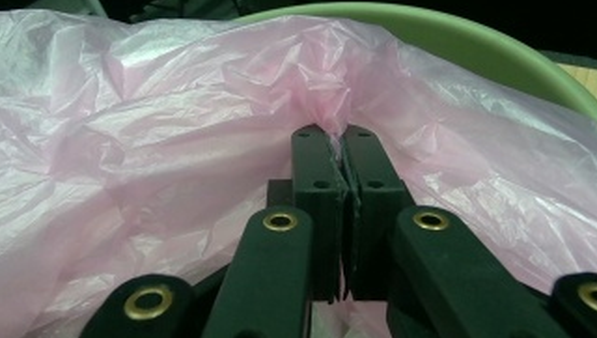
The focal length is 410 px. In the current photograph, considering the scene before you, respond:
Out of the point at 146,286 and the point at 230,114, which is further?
the point at 230,114

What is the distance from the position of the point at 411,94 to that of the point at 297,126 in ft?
0.110

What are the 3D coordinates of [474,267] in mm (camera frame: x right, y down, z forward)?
(27, 15, 63)

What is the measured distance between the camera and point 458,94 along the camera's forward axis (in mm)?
114

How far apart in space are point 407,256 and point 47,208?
3.54 inches

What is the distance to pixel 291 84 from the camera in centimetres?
11.6

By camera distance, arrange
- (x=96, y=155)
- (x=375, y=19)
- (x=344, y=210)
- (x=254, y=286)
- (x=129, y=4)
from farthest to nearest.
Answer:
(x=129, y=4)
(x=375, y=19)
(x=96, y=155)
(x=344, y=210)
(x=254, y=286)

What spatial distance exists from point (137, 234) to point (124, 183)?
0.63 inches

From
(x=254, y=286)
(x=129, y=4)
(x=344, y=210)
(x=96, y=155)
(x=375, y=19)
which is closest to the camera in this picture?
(x=254, y=286)

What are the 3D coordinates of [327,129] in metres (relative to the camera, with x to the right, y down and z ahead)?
(0.008, -0.011, 0.110)

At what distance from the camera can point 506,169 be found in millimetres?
105

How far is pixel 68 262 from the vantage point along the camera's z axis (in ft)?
0.343

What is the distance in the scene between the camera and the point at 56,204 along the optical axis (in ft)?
0.343

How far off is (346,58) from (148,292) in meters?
0.082

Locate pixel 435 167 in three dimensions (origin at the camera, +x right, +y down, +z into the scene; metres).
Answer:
(0.038, -0.001, 0.111)

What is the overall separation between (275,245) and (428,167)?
0.198 feet

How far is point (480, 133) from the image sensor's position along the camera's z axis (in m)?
0.110

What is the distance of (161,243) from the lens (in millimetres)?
116

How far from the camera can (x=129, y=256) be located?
0.114 metres

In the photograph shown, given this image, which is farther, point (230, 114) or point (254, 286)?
point (230, 114)

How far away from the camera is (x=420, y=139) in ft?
0.370

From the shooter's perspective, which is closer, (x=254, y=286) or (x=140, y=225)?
(x=254, y=286)

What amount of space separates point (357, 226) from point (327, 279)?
0.52 inches
